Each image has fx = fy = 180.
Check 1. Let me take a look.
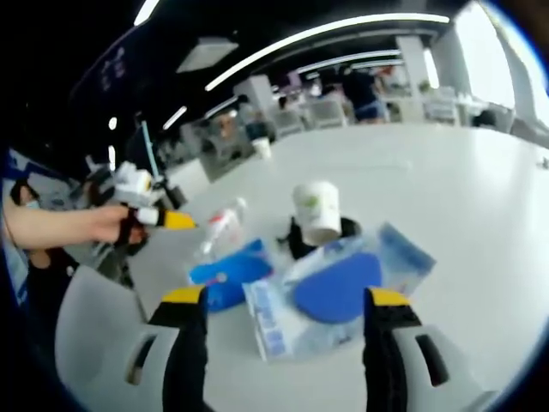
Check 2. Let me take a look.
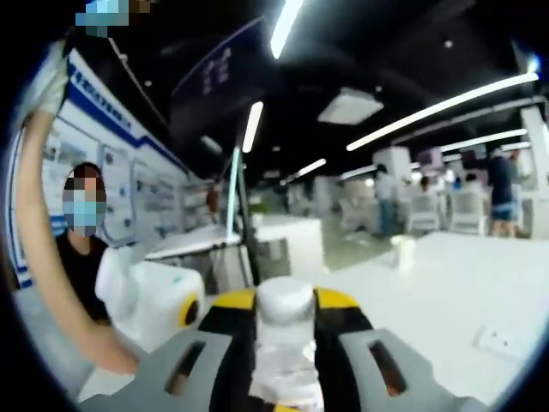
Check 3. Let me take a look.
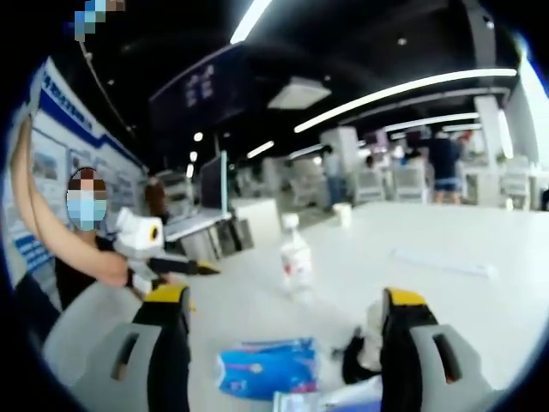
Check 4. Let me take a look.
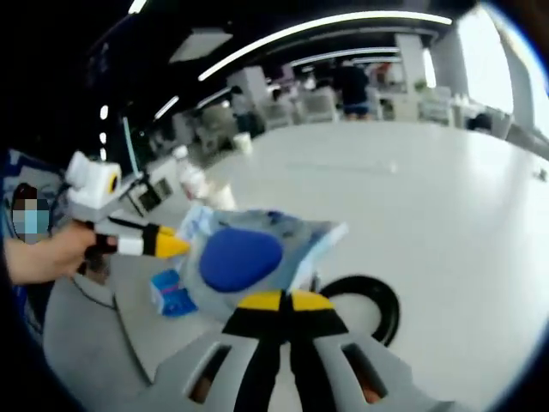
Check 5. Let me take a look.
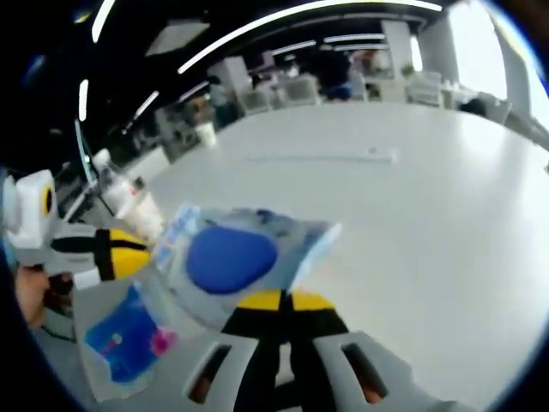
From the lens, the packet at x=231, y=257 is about 6.5 in away.
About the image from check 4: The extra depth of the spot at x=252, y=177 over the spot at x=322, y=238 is 16.0 in.
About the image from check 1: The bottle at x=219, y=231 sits 12.8 in from the camera.
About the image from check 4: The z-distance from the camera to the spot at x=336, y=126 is 32.7 in.
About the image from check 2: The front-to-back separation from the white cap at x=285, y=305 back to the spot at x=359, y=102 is 92.3 in.
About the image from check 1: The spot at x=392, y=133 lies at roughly 25.4 in from the camera.
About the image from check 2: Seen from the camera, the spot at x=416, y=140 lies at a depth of 143.5 in.
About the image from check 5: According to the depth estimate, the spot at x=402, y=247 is 5.4 in from the camera.
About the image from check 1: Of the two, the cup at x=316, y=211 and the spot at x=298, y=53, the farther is the spot at x=298, y=53.
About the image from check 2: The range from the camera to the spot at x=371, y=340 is 2.1 in.
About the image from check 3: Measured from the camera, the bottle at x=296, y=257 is 12.9 in away.
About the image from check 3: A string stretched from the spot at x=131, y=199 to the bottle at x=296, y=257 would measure 158.3 in.
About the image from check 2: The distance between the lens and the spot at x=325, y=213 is 179.3 in.
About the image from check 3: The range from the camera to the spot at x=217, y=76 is 21.9 in.
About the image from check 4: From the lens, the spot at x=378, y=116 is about 90.2 in away.
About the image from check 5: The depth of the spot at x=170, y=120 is 143.8 in.
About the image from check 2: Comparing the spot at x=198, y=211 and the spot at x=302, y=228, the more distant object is the spot at x=198, y=211.
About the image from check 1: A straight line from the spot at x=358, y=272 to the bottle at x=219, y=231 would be 9.7 in long.
